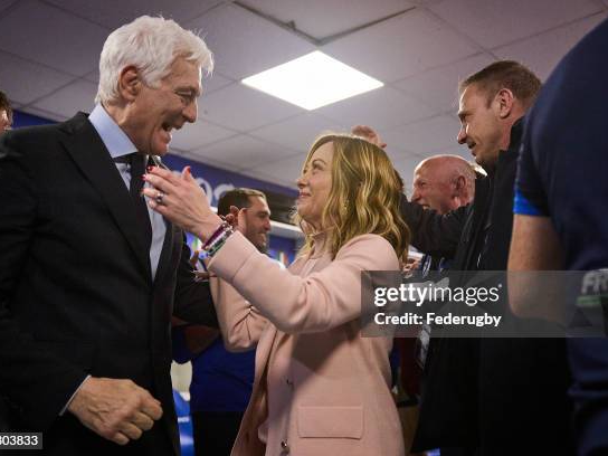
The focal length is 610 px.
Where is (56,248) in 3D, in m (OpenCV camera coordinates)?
(-0.50, 0.04, 1.23)

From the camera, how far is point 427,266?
2.75 meters

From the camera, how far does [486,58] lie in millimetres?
4224

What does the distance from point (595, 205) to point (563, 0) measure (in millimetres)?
3421

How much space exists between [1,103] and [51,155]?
1.15 metres

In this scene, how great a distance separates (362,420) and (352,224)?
490mm

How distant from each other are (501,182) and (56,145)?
3.00 feet

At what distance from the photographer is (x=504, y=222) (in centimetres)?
124

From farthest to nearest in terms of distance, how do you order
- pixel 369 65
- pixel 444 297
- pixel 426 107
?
1. pixel 426 107
2. pixel 369 65
3. pixel 444 297

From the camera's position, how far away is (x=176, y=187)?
1.30 m

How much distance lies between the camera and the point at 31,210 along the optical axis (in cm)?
120

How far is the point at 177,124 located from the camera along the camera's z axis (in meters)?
1.59

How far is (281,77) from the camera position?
457 cm

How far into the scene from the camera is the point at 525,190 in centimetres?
71

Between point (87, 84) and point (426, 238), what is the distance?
3245 mm

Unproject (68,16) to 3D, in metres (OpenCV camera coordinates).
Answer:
(-1.40, -1.26, 3.64)

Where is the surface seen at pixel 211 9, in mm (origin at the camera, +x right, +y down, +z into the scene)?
(-541, -1281, 3602)

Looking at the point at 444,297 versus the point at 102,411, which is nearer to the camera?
the point at 102,411

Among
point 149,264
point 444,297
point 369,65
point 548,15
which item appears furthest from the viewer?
point 369,65

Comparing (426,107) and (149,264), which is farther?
(426,107)

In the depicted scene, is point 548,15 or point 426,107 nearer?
point 548,15

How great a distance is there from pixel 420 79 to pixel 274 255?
155 inches

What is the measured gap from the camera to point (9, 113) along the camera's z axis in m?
2.31
